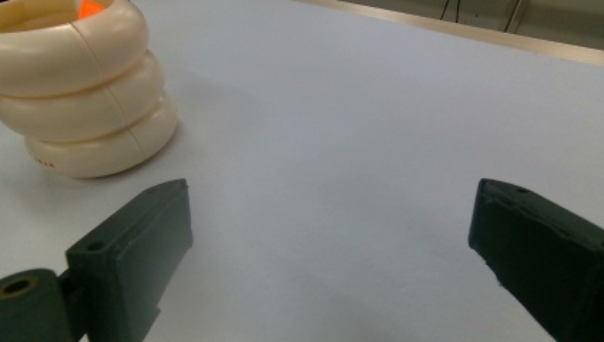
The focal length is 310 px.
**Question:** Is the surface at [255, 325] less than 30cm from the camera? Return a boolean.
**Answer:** true

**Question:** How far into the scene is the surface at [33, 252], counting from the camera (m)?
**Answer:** 0.178m

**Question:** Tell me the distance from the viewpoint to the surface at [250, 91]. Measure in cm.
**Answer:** 29.7cm

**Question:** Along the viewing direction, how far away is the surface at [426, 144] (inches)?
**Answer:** 9.2in

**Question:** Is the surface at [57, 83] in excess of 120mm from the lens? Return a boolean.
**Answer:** true

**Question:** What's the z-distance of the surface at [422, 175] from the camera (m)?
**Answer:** 0.211m

